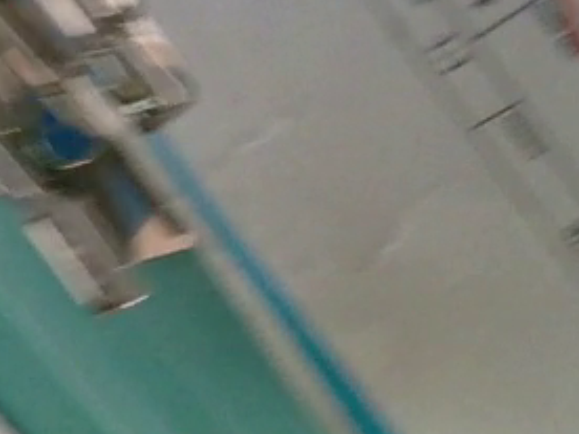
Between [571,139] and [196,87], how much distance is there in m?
0.038

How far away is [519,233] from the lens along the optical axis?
86 mm

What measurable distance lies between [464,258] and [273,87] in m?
0.027

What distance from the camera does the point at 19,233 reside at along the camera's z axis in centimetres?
10.9

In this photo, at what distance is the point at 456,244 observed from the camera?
0.089 m

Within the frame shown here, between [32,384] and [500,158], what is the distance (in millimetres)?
80

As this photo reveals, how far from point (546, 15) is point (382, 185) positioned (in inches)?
0.89

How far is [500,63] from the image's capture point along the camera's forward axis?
0.257 feet

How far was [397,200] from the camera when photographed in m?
0.089

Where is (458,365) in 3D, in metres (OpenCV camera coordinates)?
(0.019, 0.017, 0.096)

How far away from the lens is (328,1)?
8.1cm

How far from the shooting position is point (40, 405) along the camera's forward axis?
4.97 inches

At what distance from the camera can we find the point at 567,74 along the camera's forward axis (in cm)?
7.7

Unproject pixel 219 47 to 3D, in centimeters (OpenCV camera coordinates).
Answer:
(-0.7, -1.7, 8.7)

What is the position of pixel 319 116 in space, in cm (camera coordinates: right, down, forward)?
(0.3, -1.0, 8.7)

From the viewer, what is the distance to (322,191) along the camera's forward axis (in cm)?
9.1

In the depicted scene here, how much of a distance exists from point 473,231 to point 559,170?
0.011 metres

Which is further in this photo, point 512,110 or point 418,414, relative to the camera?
point 418,414
